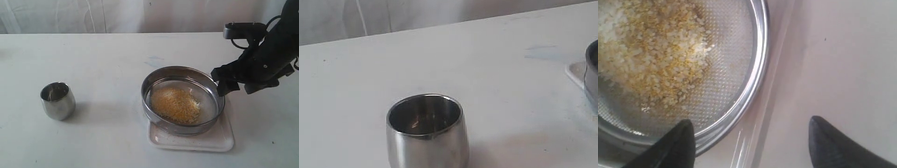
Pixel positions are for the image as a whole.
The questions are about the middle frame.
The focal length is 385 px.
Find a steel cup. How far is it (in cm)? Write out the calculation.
Position in the image: (427, 142)
Edges: (387, 147), (467, 142)
Span in the image = √((467 - 387)² + (147 - 142)²) = 80 px
True span ≈ 7.1 cm
Distance = focal length × true span / span in the image = 385 × 7.1 / 80 = 34.2 cm
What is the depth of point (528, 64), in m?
0.592
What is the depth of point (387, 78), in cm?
55.7
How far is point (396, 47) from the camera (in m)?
0.657
